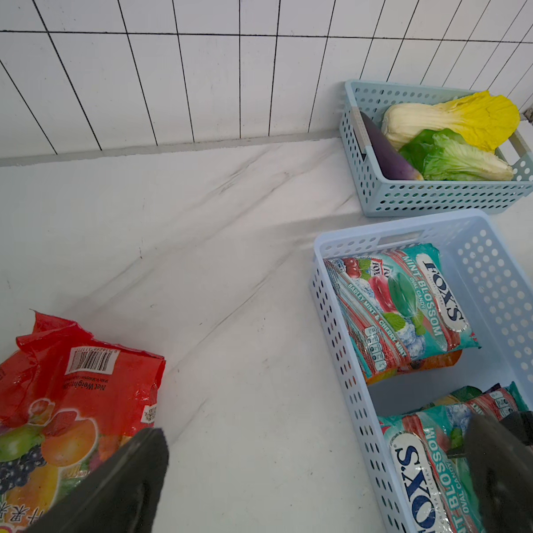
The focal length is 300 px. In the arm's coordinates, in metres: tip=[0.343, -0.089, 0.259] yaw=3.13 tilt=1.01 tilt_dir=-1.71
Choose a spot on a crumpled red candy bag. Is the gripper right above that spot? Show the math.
Crumpled red candy bag: pixel (42, 405)
Spot straight below the gripper: (250, 448)
Error right in the picture: about -0.178 m
Error up in the picture: about 0.028 m
Picture right, in the arm's axes = (cos(yaw), sin(yaw)) = (cos(3.13), sin(3.13)) = (-1.000, 0.012)
Picture up, in the arm's axes = (-sin(yaw), cos(yaw)) = (-0.012, -1.000)
Move = error right * picture right + error up * picture up = -0.178 * (-1.000, 0.012) + 0.028 * (-0.012, -1.000) = (0.178, -0.030) m
Target = tip + move = (0.343, -0.089) + (0.178, -0.030) = (0.521, -0.119) m
Length of the move = sqrt(0.178^2 + (-0.030)^2) = 0.181 m
Lined up (within 0.02 m)? 0.181 >= 0.02, so no
